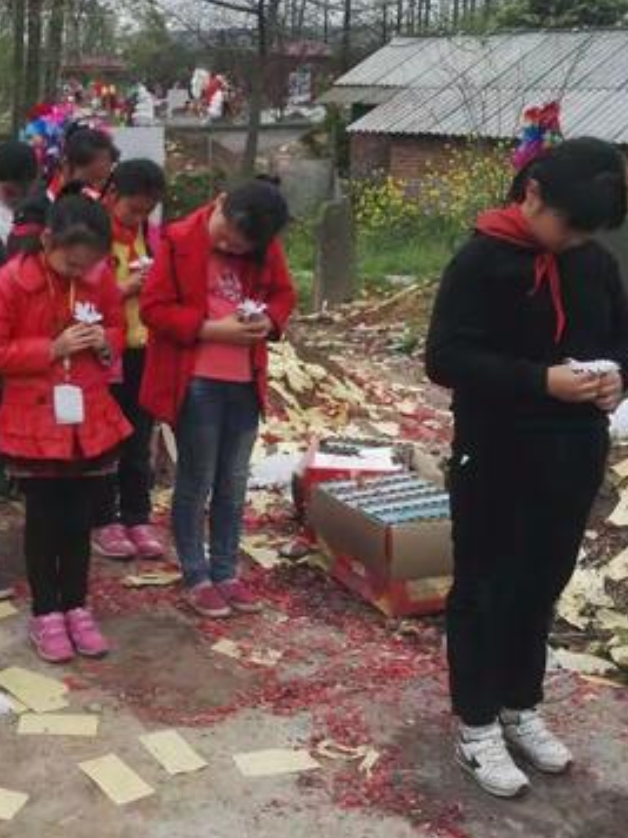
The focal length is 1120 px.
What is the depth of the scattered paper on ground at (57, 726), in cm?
374.7
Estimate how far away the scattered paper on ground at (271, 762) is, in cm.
357.9
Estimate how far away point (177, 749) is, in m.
3.60
